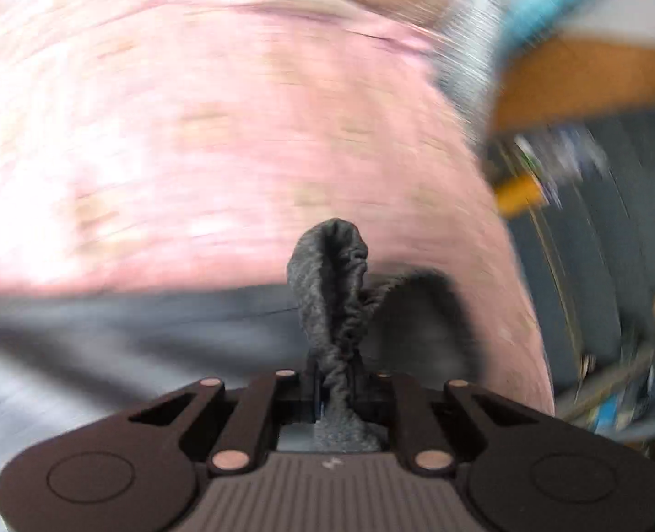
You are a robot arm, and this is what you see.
Prompt: Depth reading at pixel (x=231, y=443) (millimeters)?
Response: 64 mm

Prompt: Depth estimate for pixel (x=554, y=224), please. Give it in millimeters.
Response: 1242 mm

Prompt: Work out how much farther pixel (x=94, y=246) lies from the camera than pixel (x=406, y=412) does. Give it in millimeters.
Response: 108 mm

Prompt: how far away is pixel (x=148, y=231) from the camera in this shot
Give it in millimeters.
Response: 212 mm

Prompt: How far away does pixel (x=565, y=141) sit from the point where this was shot (millimeters)?
Response: 1113 mm

Prompt: From pixel (x=554, y=224), how far is pixel (x=406, y=412) (millimeters)?
Response: 1526 mm

